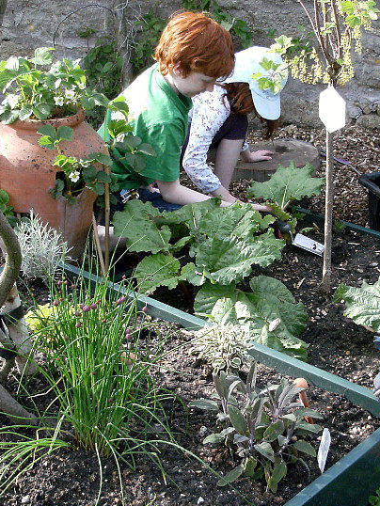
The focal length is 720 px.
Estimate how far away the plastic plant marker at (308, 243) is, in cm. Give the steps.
Edges: (293, 238), (323, 252)
Physical span across the view ≈ 15.9 cm
Span in the image = √((323 - 293)² + (252 - 238)²) = 33 px
Depth = focal length × physical span / span in the image = 720 × 15.9 / 33 = 346.9 cm
